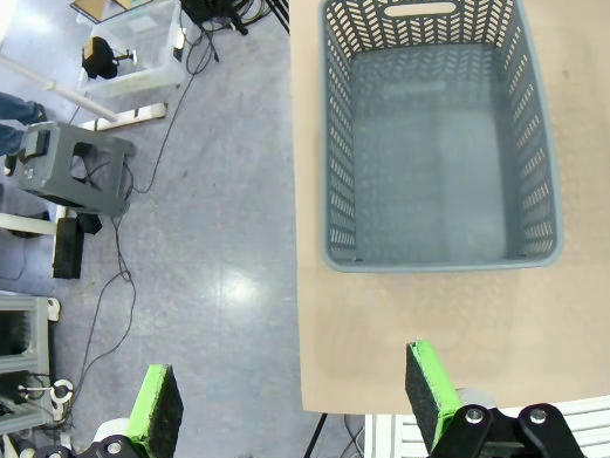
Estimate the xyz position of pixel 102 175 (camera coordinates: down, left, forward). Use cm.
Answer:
(-25.0, 92.7, 178.2)

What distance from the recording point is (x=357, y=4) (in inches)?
17.09

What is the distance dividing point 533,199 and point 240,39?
60.74 inches

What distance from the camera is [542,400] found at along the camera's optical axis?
0.423m

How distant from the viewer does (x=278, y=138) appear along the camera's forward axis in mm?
1526

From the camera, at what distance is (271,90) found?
156.1cm

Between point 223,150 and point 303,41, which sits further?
point 223,150

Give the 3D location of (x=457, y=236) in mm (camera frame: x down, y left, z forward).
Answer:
(8, -177, 473)

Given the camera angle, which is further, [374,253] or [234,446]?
[234,446]

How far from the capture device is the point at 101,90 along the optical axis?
1.750 m

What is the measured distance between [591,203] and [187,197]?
1436mm

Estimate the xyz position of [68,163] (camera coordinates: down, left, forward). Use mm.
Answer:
(-252, 894, 1422)

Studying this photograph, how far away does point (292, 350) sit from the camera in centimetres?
140.9

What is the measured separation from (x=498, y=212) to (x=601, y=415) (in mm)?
398

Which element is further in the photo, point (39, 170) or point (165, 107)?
point (165, 107)

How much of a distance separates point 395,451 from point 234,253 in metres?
1.040

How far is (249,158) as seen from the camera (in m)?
1.550

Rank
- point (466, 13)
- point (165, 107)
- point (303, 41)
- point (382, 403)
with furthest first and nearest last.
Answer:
point (165, 107), point (303, 41), point (382, 403), point (466, 13)

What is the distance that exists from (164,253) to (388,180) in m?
1.305

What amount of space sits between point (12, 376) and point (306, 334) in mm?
1877

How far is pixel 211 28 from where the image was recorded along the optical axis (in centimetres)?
169.8

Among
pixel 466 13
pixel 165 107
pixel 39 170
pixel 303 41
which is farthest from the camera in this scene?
pixel 165 107

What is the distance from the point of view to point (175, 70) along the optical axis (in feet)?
5.409
